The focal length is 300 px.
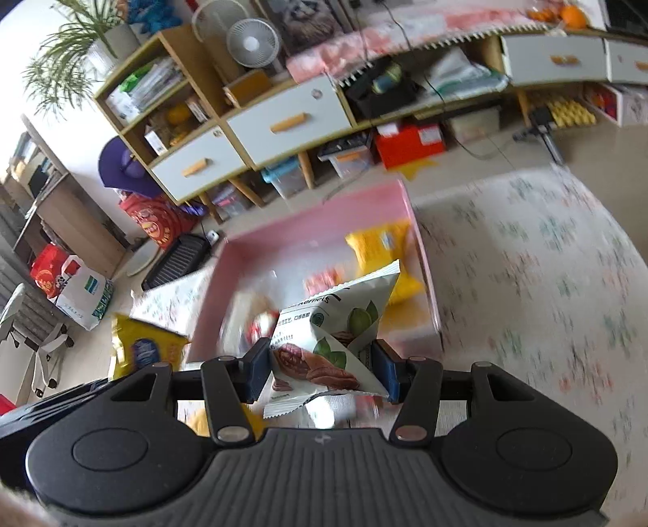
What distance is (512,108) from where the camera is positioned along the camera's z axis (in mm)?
845

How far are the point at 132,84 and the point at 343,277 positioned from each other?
1019mm

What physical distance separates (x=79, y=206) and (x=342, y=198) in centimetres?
190.4

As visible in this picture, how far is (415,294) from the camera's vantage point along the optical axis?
0.855 ft

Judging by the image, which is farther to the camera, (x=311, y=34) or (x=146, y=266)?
(x=146, y=266)

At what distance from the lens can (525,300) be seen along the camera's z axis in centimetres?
22.0

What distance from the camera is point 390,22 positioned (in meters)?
0.671

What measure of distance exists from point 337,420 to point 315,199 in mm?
930

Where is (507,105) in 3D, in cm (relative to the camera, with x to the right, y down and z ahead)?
(70.1, -64.0, 83.7)

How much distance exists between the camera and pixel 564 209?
249 mm

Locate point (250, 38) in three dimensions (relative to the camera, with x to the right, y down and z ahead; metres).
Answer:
(-0.228, -0.768, 0.733)

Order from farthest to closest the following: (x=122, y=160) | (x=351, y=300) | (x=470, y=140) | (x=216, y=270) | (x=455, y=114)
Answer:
(x=122, y=160), (x=470, y=140), (x=455, y=114), (x=216, y=270), (x=351, y=300)

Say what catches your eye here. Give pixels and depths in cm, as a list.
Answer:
- pink box (283, 243): 39.8 cm

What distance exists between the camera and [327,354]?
11.3cm

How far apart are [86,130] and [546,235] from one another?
178.2 cm

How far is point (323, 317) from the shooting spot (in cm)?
12.0

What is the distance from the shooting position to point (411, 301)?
0.259 metres

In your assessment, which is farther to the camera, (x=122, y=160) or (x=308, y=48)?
(x=122, y=160)
